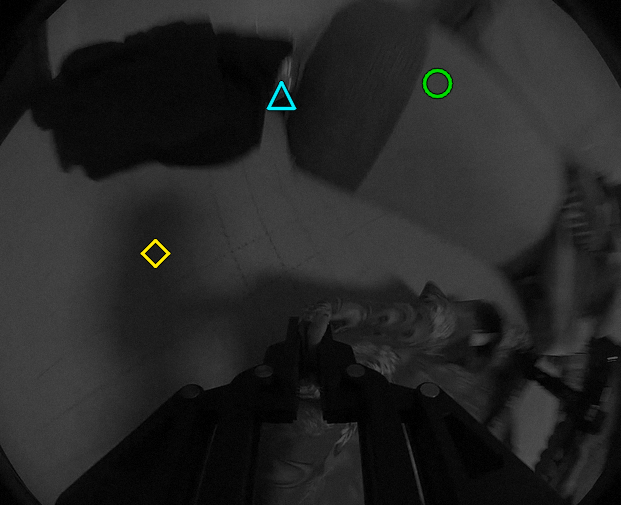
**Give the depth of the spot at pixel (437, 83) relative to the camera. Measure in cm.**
About 14.0 centimetres.

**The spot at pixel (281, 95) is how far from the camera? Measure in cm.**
About 18.5 centimetres.

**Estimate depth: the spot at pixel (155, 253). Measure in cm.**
About 13.5 centimetres.

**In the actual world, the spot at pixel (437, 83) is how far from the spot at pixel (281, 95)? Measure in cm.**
About 14.4 centimetres.

